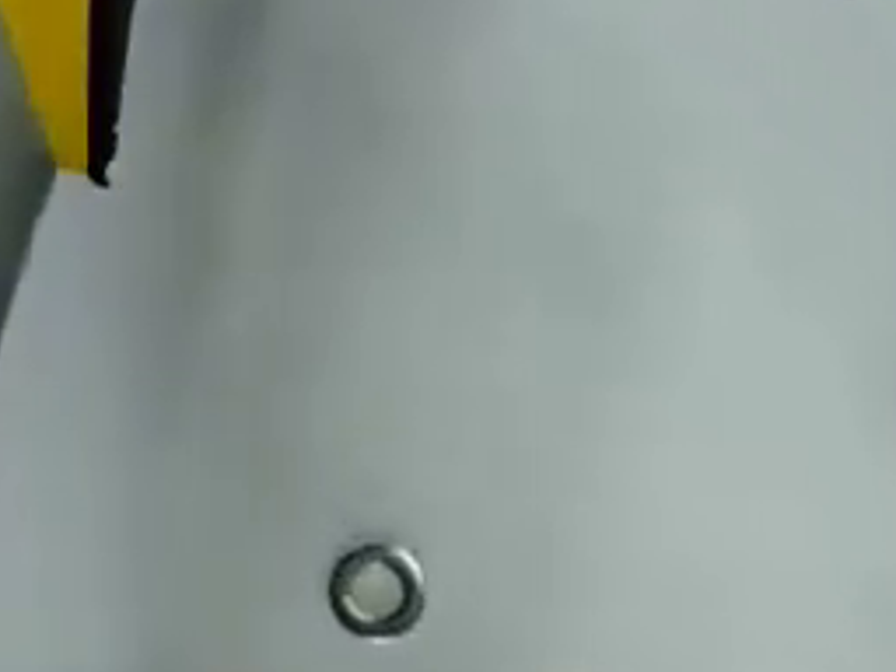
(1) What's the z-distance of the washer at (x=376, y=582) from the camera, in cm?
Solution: Estimated at 14.6 centimeters.
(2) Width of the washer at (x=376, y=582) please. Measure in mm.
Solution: Maybe 20 millimeters.
